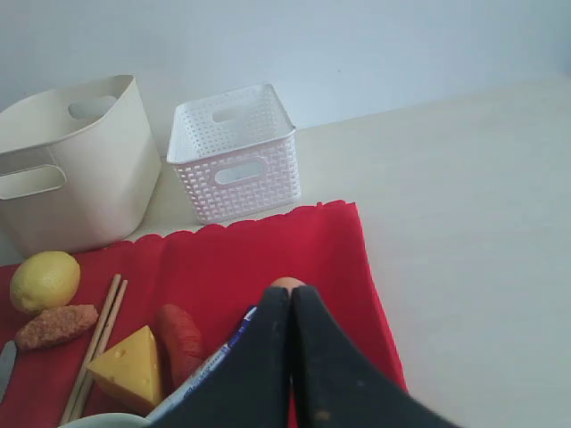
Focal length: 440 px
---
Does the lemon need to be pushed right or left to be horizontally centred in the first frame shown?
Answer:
right
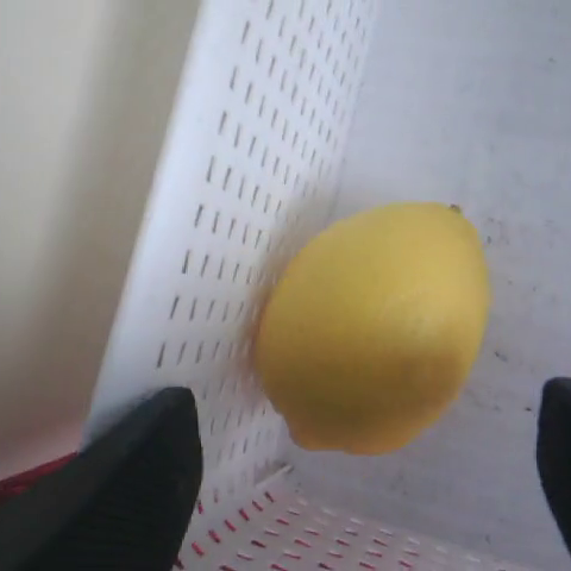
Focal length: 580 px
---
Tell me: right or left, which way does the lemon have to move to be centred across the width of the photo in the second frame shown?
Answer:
left
